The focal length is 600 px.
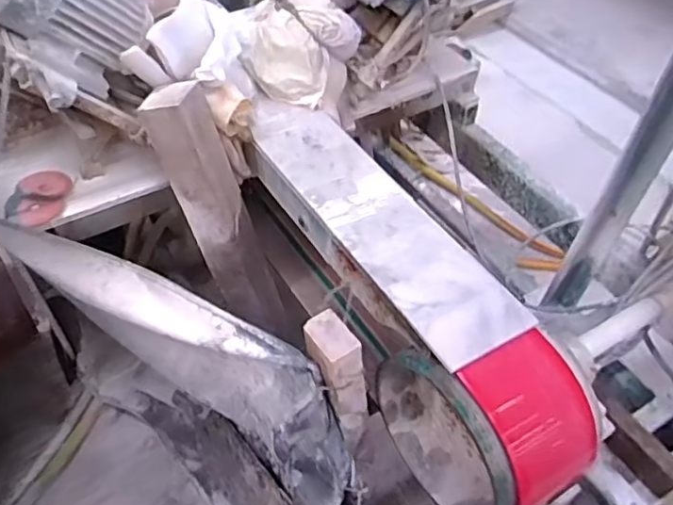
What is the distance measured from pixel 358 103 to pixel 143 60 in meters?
0.441

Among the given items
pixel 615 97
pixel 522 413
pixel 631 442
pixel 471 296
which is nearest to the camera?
pixel 522 413

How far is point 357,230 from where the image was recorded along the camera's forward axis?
90.4cm

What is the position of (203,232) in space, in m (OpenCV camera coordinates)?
(-0.237, -0.036, 1.060)

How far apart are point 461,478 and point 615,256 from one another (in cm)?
65.6

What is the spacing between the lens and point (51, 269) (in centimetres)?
94.5

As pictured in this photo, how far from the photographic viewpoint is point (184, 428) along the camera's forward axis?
140.1 cm

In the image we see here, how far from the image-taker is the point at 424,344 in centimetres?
78.5

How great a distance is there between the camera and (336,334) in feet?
2.623

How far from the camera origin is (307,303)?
117.3 centimetres

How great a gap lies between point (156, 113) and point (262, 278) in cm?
37.9

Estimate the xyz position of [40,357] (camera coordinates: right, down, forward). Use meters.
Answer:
(-0.744, 0.264, 1.466)

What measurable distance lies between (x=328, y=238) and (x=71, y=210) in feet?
1.469

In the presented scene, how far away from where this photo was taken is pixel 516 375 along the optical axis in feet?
2.551

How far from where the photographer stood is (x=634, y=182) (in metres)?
1.069

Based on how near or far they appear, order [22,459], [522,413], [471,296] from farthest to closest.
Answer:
[22,459] → [471,296] → [522,413]

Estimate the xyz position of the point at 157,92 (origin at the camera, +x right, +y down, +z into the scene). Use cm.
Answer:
(-28.2, -25.2, 94.7)

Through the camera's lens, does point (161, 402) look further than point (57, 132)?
Yes

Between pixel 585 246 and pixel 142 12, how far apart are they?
0.898 meters

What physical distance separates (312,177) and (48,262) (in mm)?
444

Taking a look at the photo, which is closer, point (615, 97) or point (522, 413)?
point (522, 413)

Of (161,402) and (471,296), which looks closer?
(471,296)

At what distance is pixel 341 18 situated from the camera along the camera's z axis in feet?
3.520
